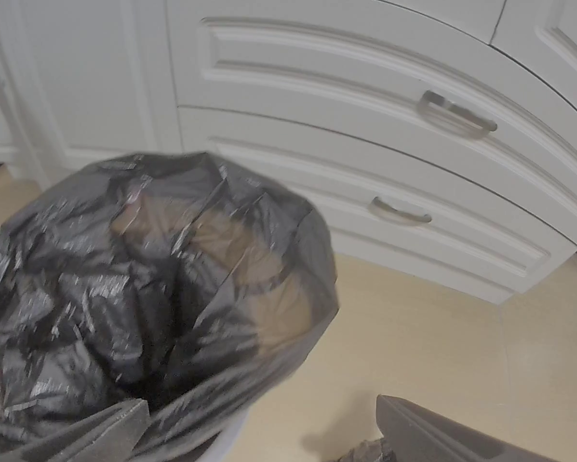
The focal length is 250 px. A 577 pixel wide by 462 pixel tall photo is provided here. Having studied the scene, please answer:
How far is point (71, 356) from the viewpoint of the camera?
0.494ft

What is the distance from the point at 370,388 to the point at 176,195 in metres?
0.415

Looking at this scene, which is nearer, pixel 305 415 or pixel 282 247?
pixel 282 247

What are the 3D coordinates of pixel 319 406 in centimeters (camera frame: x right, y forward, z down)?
(5.7, 33.4, 27.2)

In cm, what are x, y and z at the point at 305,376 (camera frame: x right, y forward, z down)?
(3.3, 36.5, 23.4)

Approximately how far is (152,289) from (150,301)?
13mm

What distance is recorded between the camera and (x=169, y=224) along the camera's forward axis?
0.200 m

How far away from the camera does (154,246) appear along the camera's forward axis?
0.196 metres

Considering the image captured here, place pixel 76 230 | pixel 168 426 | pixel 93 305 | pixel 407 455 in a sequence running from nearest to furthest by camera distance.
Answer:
pixel 407 455
pixel 168 426
pixel 76 230
pixel 93 305

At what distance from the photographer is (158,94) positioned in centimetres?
35.9

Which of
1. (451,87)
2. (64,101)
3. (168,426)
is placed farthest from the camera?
(64,101)

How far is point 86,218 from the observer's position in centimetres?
15.7

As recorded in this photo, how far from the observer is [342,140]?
0.369 meters

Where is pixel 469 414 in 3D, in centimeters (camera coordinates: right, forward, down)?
(36.8, 34.9, 32.9)

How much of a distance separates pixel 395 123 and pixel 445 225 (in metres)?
0.212

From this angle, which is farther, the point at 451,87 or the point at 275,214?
the point at 451,87

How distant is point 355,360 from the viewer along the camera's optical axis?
0.398 m

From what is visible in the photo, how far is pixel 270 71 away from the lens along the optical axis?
0.317 meters

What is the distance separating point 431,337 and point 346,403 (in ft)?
0.771

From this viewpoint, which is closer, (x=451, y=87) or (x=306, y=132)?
(x=451, y=87)

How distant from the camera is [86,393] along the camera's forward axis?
13.5 cm

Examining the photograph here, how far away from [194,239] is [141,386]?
0.523 ft

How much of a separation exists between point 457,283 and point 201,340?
586 mm
